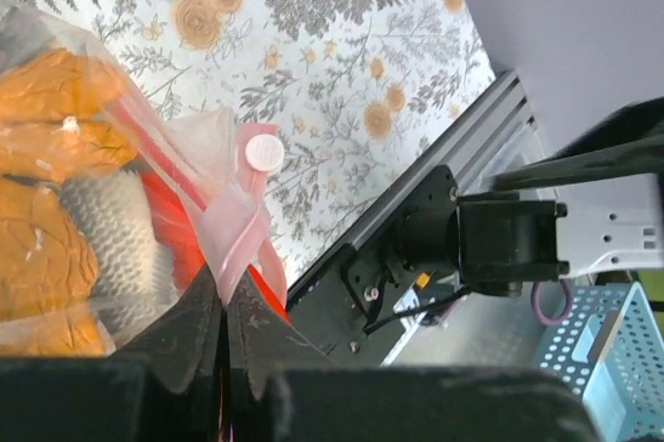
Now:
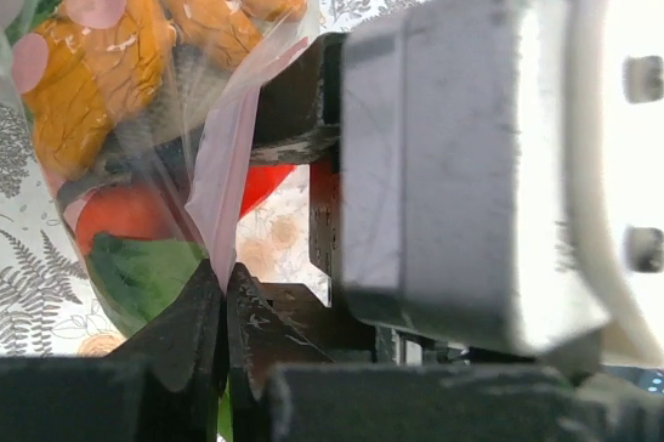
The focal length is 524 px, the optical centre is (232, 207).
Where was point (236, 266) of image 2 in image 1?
moved
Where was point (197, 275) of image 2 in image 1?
on the gripper
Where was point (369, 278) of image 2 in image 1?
moved
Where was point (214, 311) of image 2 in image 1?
on the gripper
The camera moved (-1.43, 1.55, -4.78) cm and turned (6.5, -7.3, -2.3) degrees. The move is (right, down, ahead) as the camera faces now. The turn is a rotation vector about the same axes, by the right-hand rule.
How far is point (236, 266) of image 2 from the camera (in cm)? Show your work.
Match in image 1: it moved, so can't triangulate
Estimated depth ~ 13.8 cm
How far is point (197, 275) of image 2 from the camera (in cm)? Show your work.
Match in image 1: it moves with the camera, so can't triangulate
Estimated depth ~ 13.0 cm
